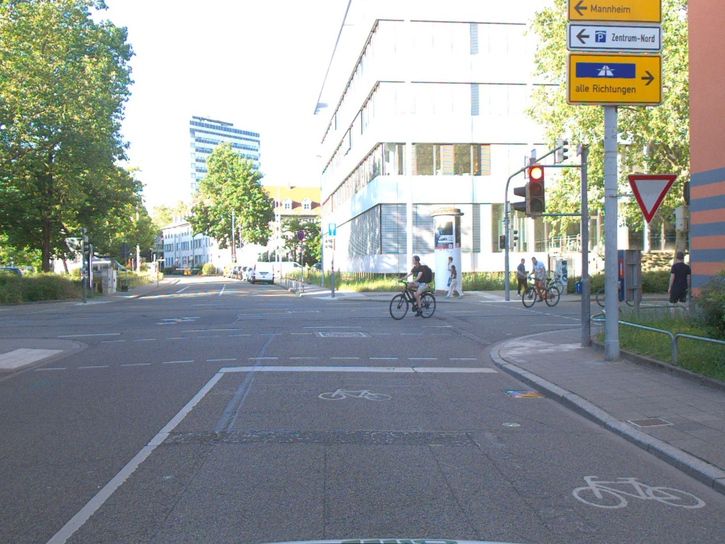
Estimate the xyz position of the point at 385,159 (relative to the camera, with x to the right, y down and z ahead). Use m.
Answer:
(1.61, -7.51, 51.37)

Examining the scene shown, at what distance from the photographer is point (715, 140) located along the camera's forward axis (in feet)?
53.8

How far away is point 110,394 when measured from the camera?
9441 millimetres

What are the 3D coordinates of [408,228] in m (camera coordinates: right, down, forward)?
(2.95, -2.67, 47.37)

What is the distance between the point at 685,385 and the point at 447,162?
39618 mm

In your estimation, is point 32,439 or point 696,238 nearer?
point 32,439

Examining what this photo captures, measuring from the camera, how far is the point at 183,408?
323 inches

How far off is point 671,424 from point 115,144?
36146mm

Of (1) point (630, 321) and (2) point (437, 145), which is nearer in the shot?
(1) point (630, 321)

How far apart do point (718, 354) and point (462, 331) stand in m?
8.06

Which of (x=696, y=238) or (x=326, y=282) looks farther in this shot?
(x=326, y=282)

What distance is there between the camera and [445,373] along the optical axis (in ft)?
36.0

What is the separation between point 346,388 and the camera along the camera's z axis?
9464 millimetres

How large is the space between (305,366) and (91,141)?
82.7ft

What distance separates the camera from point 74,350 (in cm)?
1516

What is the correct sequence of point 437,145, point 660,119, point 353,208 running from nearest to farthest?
1. point 660,119
2. point 437,145
3. point 353,208

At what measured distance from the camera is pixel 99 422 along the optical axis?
25.3 feet

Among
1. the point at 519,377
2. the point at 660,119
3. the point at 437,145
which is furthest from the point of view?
the point at 437,145

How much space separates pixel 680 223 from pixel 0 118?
27.9 metres

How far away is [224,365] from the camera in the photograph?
11.6 m

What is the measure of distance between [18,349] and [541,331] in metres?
11.6

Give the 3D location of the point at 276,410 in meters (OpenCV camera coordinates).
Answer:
(-0.94, 1.44, 8.04)

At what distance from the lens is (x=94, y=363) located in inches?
506
